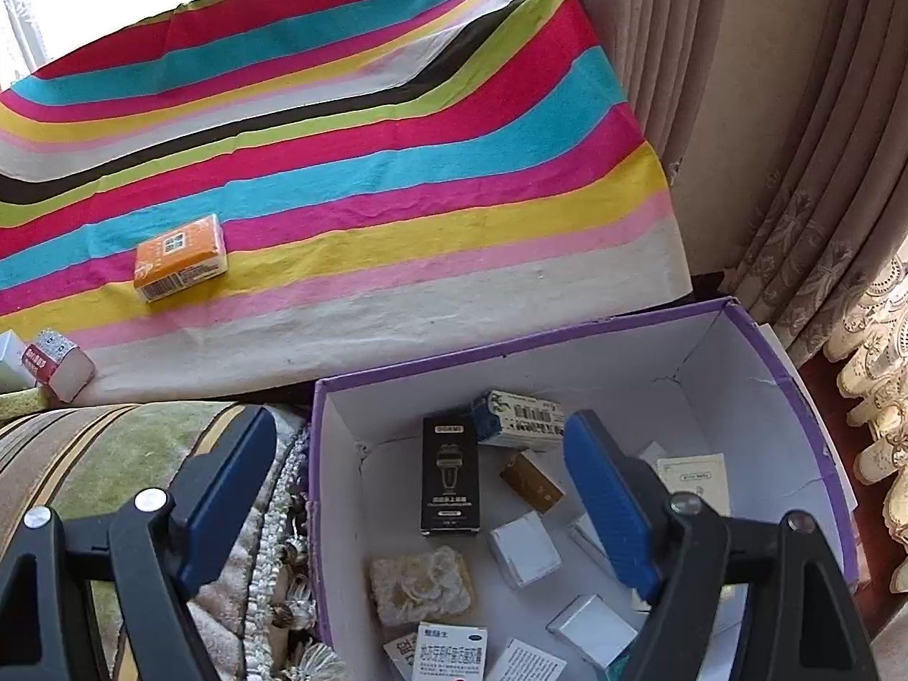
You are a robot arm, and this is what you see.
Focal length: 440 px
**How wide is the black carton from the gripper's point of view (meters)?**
0.039 metres

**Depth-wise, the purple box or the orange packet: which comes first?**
The purple box

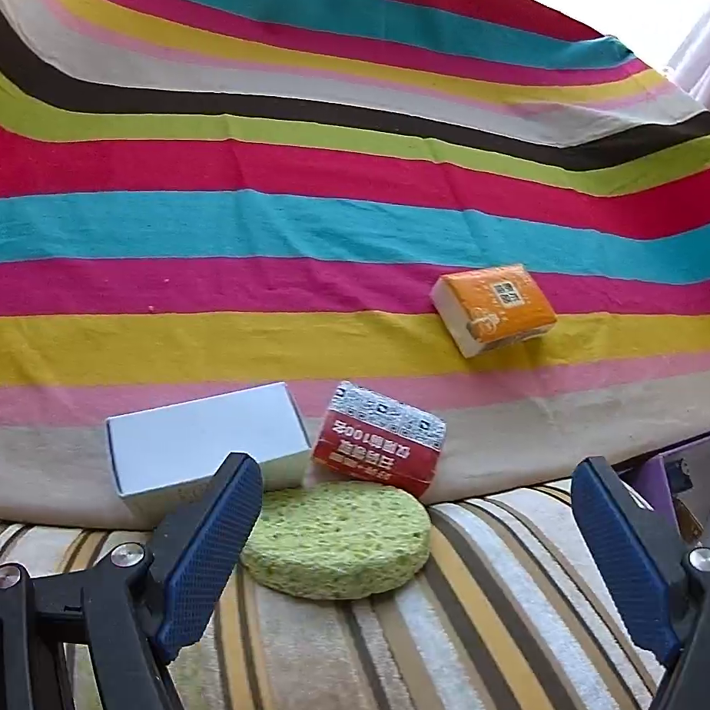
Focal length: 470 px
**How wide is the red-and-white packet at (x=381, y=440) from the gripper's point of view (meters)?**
0.056 metres

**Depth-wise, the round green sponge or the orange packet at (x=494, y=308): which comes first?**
The round green sponge

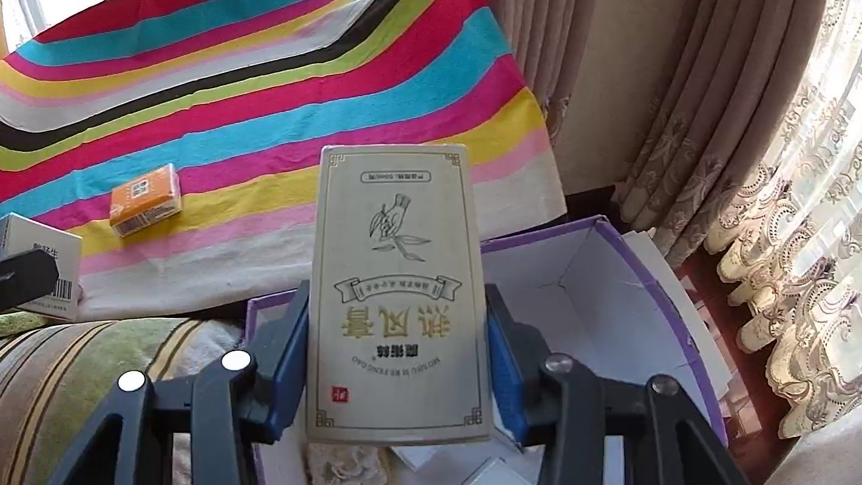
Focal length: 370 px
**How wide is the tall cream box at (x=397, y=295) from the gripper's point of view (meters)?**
0.050 metres

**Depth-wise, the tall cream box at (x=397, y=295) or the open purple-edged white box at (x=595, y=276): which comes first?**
The tall cream box

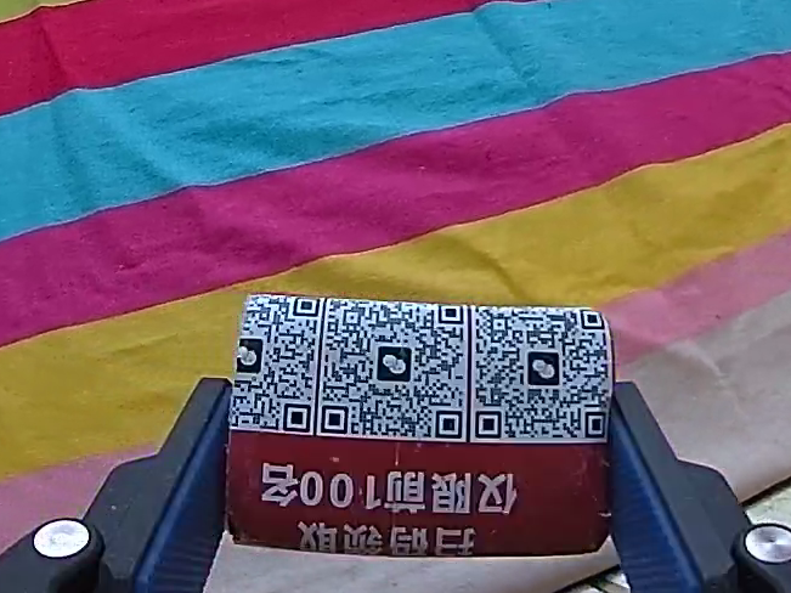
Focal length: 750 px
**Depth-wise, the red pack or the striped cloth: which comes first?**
The red pack

